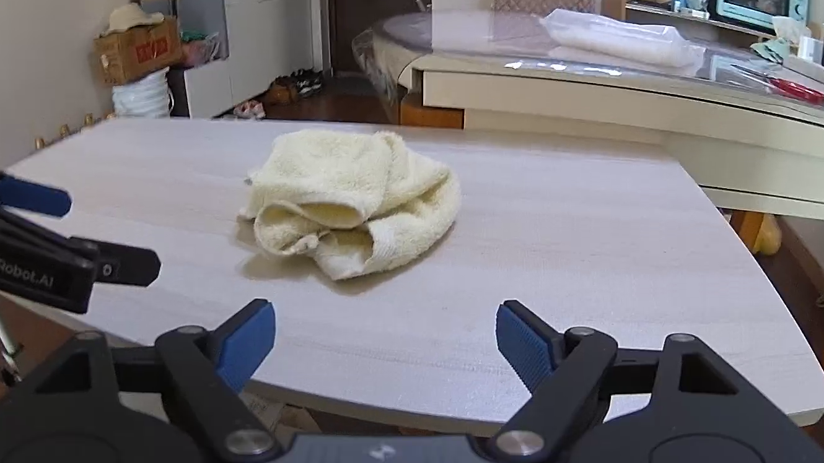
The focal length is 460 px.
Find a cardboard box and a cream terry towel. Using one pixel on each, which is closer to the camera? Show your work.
Cardboard box: pixel (126, 57), depth: about 179.1 cm
Cream terry towel: pixel (356, 202), depth: about 27.2 cm
Comparison: 27.2 < 179.1
Closer to the camera: cream terry towel
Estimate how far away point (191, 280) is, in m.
0.27
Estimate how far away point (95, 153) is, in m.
0.50
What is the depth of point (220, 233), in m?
0.32
